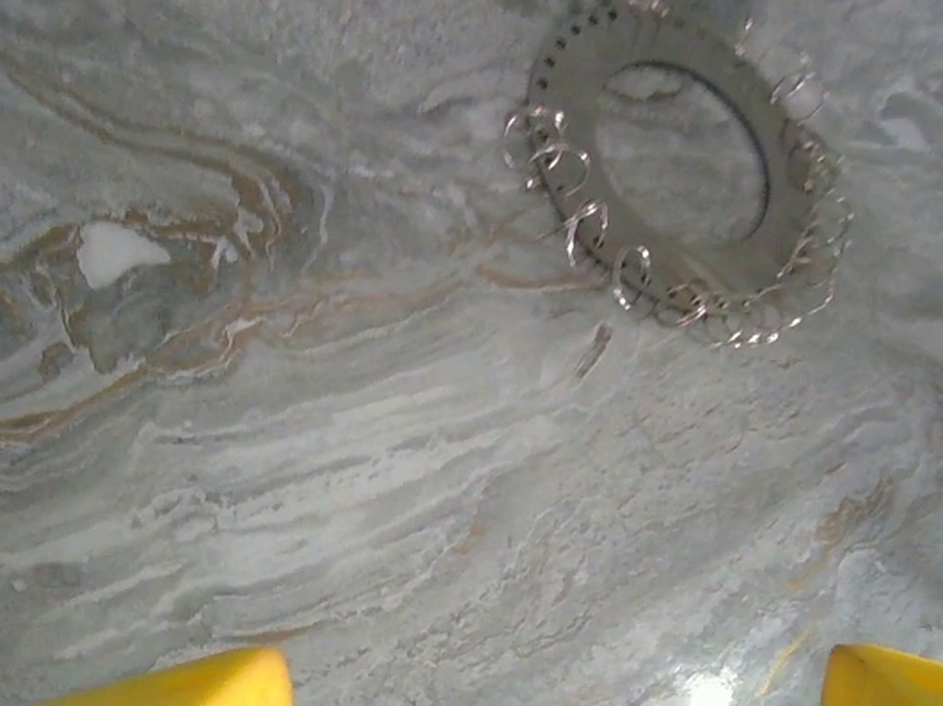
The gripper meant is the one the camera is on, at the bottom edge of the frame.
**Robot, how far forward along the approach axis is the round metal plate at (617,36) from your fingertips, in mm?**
260

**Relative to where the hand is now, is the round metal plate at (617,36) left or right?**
right

